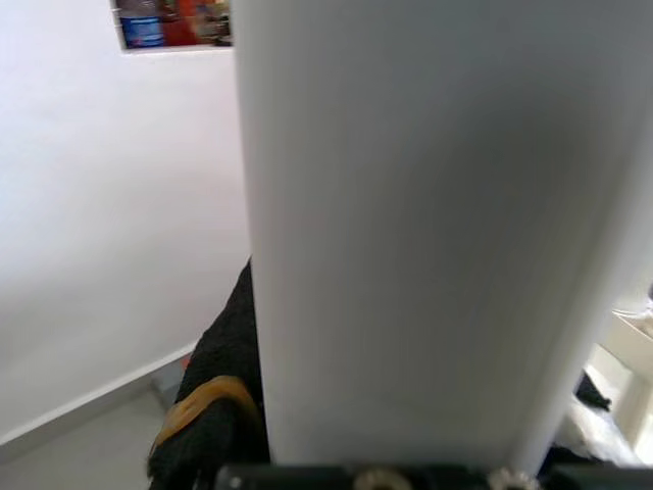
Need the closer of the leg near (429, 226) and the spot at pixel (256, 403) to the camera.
Going with the leg near (429, 226).
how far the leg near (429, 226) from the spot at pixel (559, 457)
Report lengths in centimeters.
That's roughly 4.9 centimeters.
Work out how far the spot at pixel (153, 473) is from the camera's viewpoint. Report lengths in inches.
Approximately 2.5 inches.
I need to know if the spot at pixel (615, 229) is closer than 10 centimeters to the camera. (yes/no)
yes
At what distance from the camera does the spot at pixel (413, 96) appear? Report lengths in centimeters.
4.3 centimeters or so.
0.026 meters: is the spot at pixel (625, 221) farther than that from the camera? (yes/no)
yes
